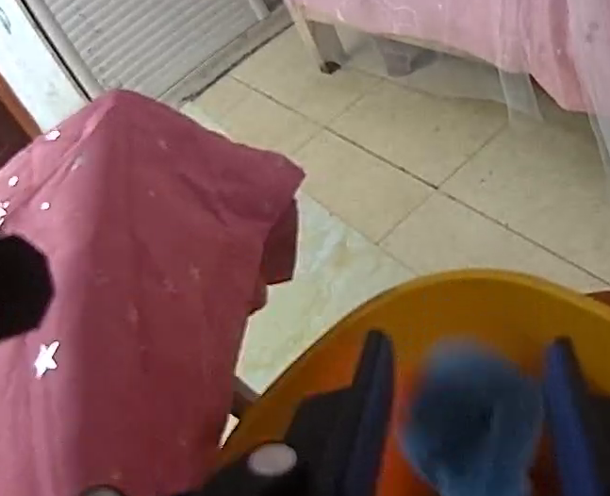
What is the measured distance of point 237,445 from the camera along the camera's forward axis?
25.5cm

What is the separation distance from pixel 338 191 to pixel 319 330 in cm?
39.8

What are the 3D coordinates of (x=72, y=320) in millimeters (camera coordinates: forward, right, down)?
(206, -89, 27)

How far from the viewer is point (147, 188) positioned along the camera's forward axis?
0.30m

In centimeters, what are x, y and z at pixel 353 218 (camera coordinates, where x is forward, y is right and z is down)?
(134.1, 11.1, -6.9)

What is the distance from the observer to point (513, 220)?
1.11 meters

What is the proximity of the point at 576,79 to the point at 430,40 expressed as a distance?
427mm

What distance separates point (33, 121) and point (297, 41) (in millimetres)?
1359

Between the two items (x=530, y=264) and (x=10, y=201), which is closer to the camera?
(x=10, y=201)

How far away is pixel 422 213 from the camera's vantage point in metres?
1.24

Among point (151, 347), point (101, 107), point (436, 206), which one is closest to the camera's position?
point (151, 347)

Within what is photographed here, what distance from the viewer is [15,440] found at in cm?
17.6

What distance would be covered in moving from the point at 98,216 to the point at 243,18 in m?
2.15

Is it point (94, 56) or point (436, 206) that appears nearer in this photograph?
point (436, 206)

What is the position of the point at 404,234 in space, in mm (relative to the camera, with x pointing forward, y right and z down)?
(1227, 213, -29)

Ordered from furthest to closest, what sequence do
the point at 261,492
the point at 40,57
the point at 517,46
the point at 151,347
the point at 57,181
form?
the point at 40,57
the point at 517,46
the point at 57,181
the point at 151,347
the point at 261,492

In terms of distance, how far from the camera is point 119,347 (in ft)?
0.69

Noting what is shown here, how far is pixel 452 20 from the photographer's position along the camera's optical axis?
1084 millimetres

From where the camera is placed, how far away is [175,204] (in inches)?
12.50

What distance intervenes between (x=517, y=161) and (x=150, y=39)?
4.931ft

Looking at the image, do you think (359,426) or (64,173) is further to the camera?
(64,173)

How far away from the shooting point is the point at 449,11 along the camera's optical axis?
1.08 metres

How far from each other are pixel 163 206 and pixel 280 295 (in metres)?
1.00
